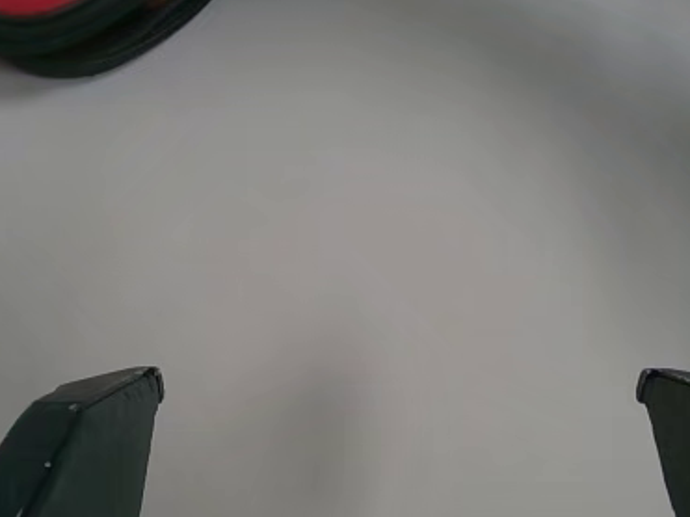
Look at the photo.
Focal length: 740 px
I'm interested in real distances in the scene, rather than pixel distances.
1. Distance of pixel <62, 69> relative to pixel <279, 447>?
5.6 in.
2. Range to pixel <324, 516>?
6.6 in.
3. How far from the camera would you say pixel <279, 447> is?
6.9 in.
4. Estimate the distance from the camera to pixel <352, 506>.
6.7 in.
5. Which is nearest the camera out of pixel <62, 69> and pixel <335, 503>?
Pixel <335, 503>.
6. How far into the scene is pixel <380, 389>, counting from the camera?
7.6 in.
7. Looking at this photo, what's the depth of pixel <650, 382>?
4.0 in.
